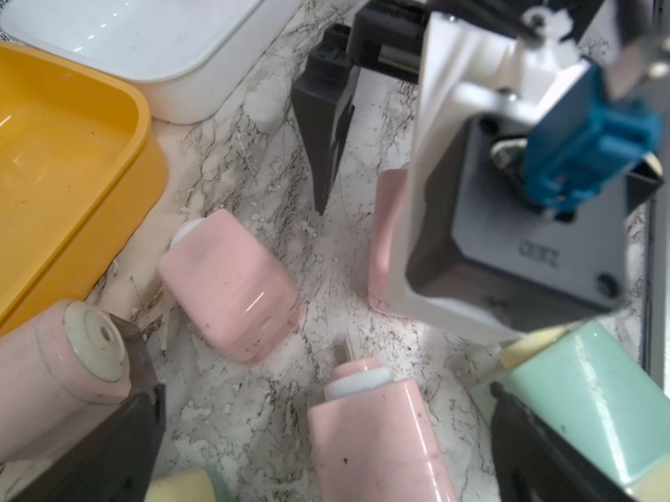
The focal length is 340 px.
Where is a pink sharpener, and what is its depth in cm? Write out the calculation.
Location: (378, 444)
Endpoints: (313, 459), (434, 432)
Span in the image = √((434 − 313)² + (459 − 432)²) = 124 px
Real span ≈ 5.2 cm
Distance from the camera = focal length × real span ÷ span in the image = 340 × 5.2 ÷ 124 = 14.3 cm
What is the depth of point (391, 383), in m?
0.153
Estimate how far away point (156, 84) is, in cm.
28.1
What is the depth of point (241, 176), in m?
0.306
